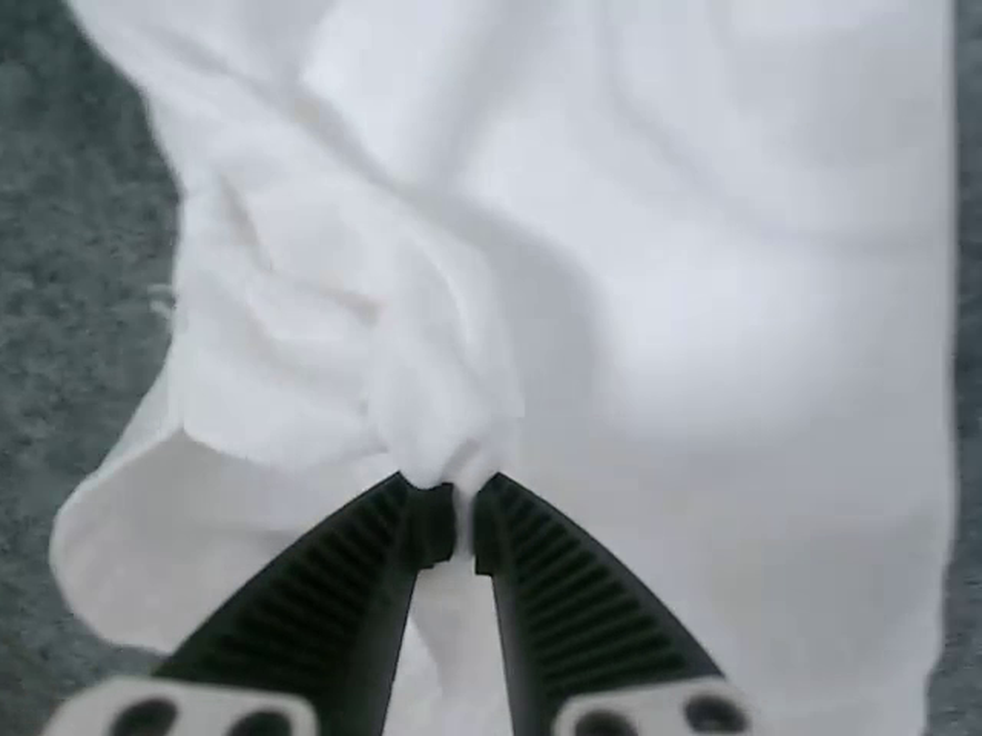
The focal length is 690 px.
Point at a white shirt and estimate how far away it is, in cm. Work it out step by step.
Position in the image: (691, 230)
Edges: (163, 368), (949, 368)
Size in the image = 949 - 163 = 786 px
Actual size ≈ 16.2 cm
Depth = focal length · actual size / size in the image = 690 · 16.2 / 786 = 14.2 cm
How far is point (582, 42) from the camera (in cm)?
11.9
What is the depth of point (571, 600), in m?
0.096
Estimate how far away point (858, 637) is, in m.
0.165
